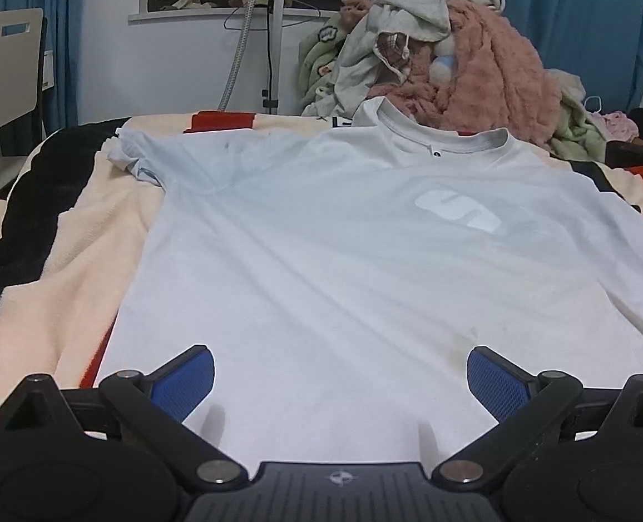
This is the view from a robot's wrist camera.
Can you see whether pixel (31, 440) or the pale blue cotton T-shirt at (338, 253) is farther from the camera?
The pale blue cotton T-shirt at (338, 253), by depth.
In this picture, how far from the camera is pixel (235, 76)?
Estimated at 133.9 cm.
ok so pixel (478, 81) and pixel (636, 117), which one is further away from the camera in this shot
Looks like pixel (636, 117).
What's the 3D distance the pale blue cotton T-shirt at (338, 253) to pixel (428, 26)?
Around 105.0 cm, point to point.
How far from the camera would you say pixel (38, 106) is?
113.1 cm, roughly.
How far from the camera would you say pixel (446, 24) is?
103.9 cm from the camera.
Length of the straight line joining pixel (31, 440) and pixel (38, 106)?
That's roughly 154.6 cm.
